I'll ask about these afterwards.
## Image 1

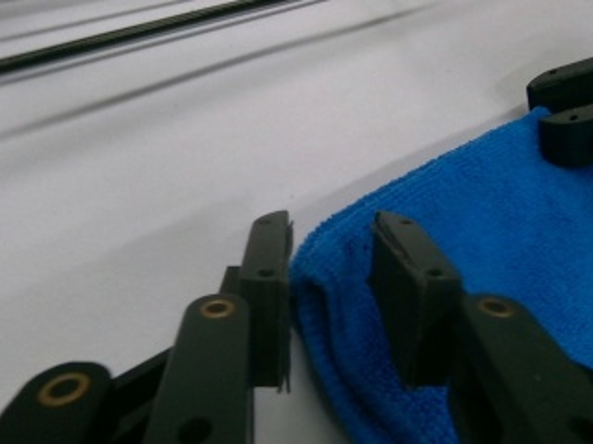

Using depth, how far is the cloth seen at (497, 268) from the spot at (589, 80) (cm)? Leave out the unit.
10.3
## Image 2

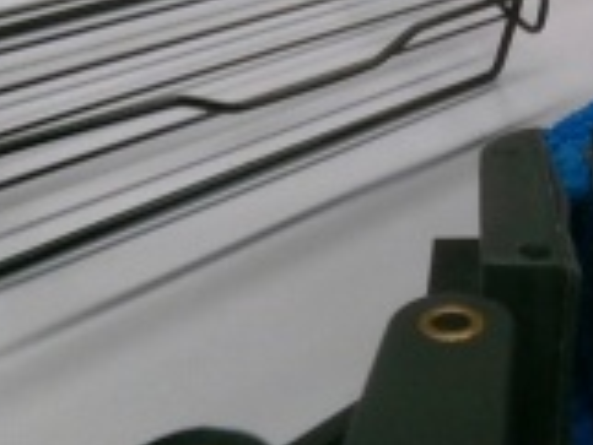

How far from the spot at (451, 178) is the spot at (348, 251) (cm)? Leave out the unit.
4.9
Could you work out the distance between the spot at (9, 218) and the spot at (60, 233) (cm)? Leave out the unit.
1.6
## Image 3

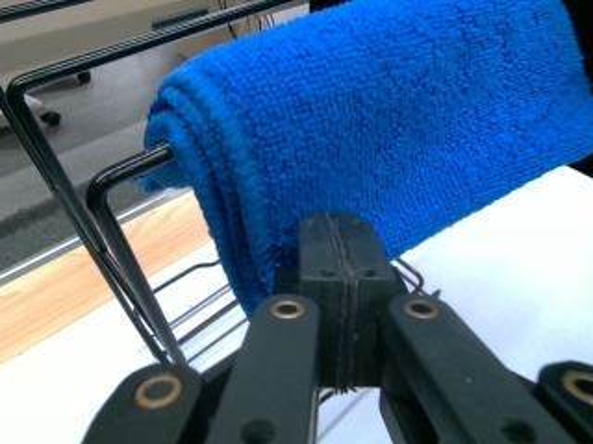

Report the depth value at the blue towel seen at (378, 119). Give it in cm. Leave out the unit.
12.3
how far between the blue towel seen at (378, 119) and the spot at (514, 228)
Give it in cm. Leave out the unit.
38.3
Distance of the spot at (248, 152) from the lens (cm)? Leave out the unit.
10.6
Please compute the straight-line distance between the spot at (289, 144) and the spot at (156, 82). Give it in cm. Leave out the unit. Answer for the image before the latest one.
5.6
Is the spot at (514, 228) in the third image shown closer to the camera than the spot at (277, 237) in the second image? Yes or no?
No
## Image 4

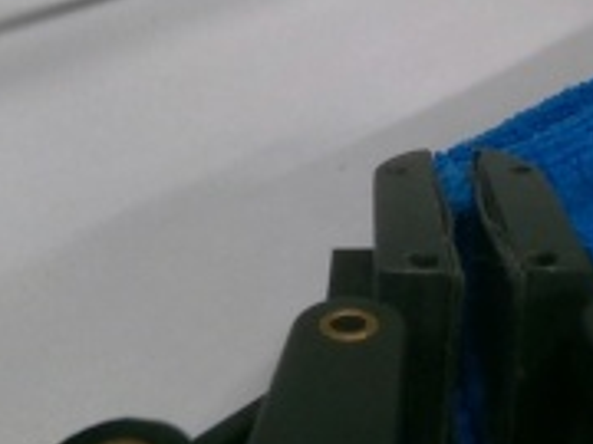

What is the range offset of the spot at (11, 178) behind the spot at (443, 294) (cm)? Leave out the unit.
6.1
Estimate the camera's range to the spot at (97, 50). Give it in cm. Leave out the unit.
15.3
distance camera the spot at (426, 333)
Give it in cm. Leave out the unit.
7.9
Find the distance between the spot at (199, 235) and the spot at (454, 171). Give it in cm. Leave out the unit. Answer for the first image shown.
8.8
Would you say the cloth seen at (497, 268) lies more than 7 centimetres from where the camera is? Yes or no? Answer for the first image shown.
Yes
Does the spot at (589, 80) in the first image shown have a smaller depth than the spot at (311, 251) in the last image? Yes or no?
No
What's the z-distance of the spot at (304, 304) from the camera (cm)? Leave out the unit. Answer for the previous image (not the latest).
6.8
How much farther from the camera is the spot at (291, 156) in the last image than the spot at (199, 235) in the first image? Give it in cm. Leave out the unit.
2.4
